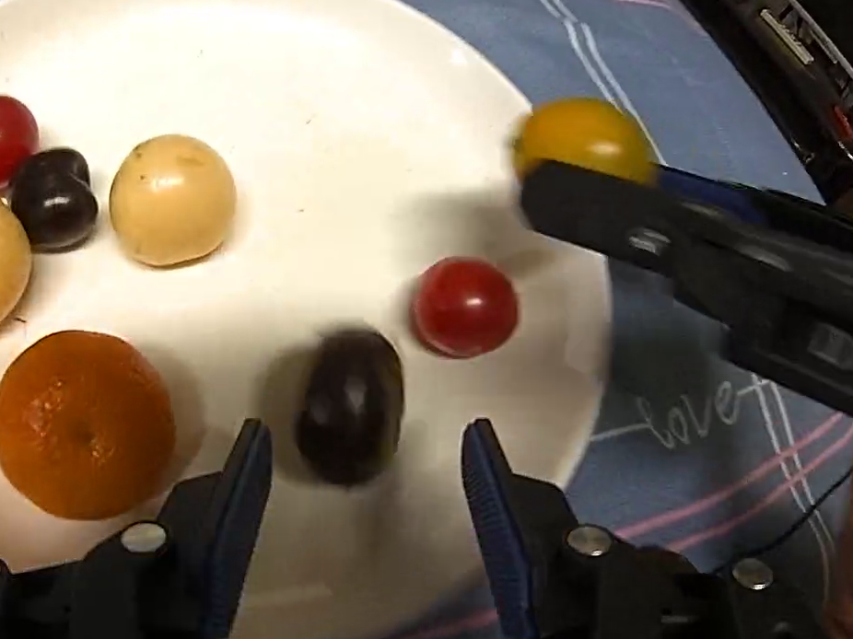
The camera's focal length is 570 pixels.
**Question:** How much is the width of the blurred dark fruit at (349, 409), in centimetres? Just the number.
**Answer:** 2.4

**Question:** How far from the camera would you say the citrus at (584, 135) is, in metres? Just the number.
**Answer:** 0.130

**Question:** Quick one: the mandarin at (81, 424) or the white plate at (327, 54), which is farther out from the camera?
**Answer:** white plate

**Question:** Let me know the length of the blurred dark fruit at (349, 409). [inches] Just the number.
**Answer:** 1.5

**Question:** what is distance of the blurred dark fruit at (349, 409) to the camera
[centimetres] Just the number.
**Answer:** 12.5

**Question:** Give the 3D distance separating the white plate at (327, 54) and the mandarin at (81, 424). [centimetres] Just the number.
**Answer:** 17.4

